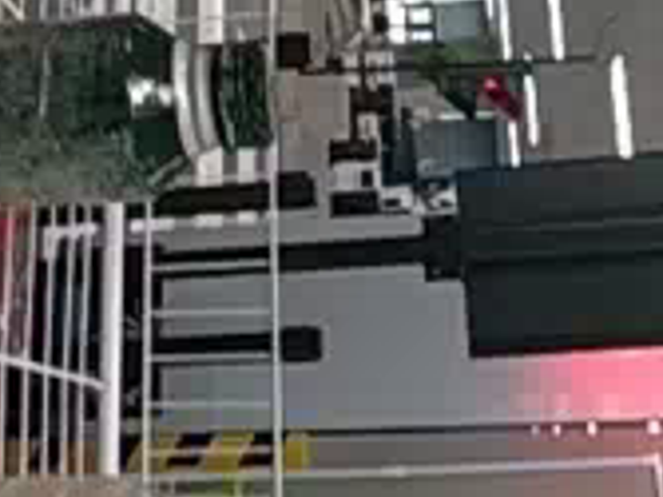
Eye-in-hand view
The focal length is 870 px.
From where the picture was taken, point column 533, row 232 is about 1.420 m away.
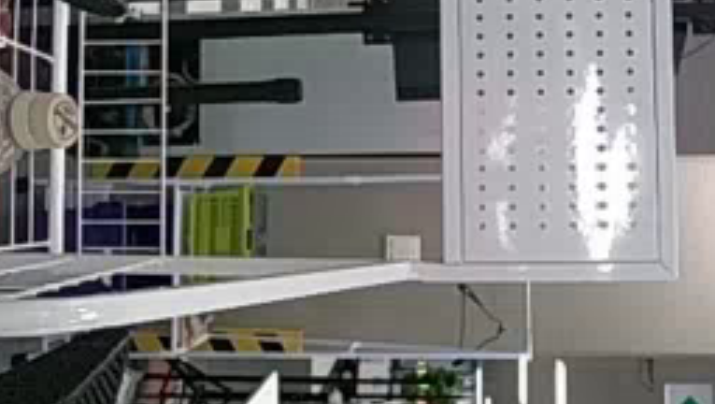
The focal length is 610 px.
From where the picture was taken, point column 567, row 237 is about 0.508 m away.
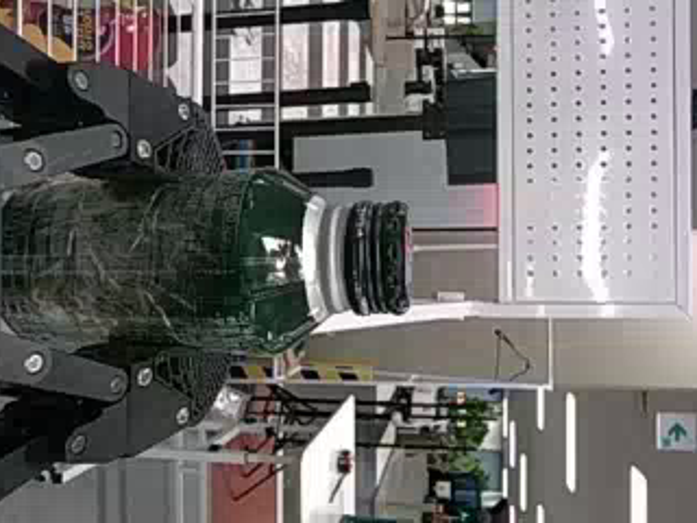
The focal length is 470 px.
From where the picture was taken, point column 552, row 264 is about 0.474 m away.
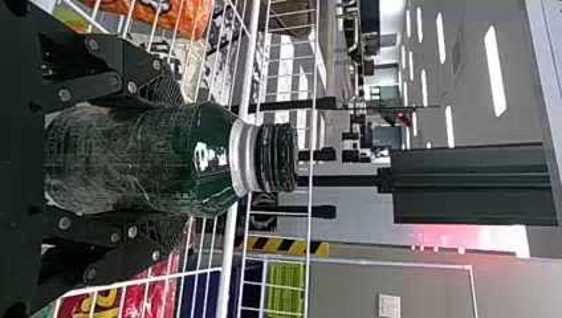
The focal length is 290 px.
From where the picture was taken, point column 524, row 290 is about 1.564 m away.
